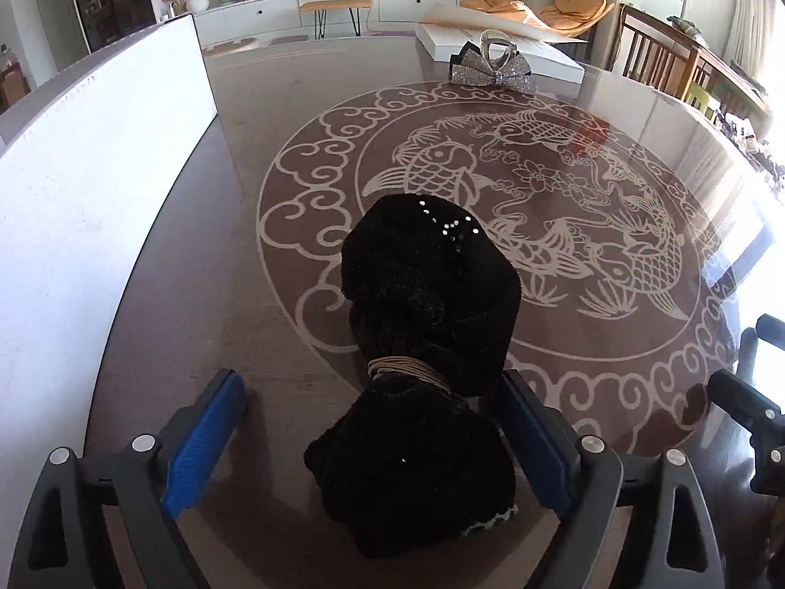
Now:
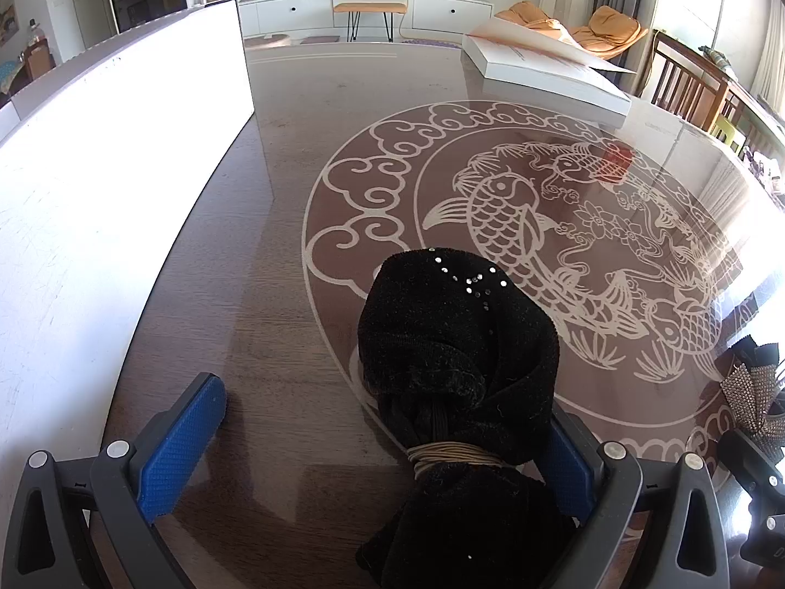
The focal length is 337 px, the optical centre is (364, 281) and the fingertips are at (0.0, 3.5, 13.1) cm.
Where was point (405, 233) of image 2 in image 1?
[346, 201]
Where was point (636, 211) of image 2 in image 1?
[581, 167]
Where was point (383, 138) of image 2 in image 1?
[331, 124]
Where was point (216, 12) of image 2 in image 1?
[177, 27]
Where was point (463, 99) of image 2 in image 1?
[412, 82]
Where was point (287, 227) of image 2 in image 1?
[245, 208]
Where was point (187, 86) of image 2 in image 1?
[152, 96]
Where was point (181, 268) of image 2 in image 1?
[153, 259]
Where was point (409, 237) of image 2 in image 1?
[349, 204]
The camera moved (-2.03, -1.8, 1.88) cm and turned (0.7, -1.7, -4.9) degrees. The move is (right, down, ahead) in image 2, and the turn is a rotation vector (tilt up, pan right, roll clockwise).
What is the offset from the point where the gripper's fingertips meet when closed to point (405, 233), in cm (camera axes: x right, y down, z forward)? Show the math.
Same point in image 1: (346, 201)
Lens distortion: small
Corrected for the turn = (346, 201) rotated by (-0.7, 1.7, 4.9) degrees = (363, 205)
Shift in x = 363 - 405 = -42 px
Pixels from centre = 363 - 364 = -1 px
Depth = (focal length × move right - pixels from centre × move ahead) / shift = (337 × (-2.03) - (-1) × 1.88) / (-42) = (-684.11 - (-1.88)) / (-42) = -682.23 / (-42) = 16.2 cm
Right of the camera = (x - centre x) × depth / focal length = (405 - 364) × 16.2 / 337 = 2.0 cm
Down from the camera = (y - centre y) × depth / focal length = (233 - 281) × 16.2 / 337 = -2.3 cm
Offset = (right, down, depth) - fingertips = (2.0, -2.3, 16.2) - (0.0, 3.5, 13.1) = (2.0, -5.8, 3.1) cm
Is that point where the fingertips would close? no
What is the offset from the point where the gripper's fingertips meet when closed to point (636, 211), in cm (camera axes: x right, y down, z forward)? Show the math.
Same point in image 1: (581, 167)
Lens distortion: too large to triangulate
Depth ≈ 17.8 cm
Right of the camera ≈ 19.3 cm
Down from the camera ≈ -5.0 cm
Offset = (right, down, depth) - fingertips = (19.3, -5.0, 17.8) - (0.0, 3.5, 13.1) = (19.3, -8.5, 4.7) cm
Is that point where the fingertips would close? no
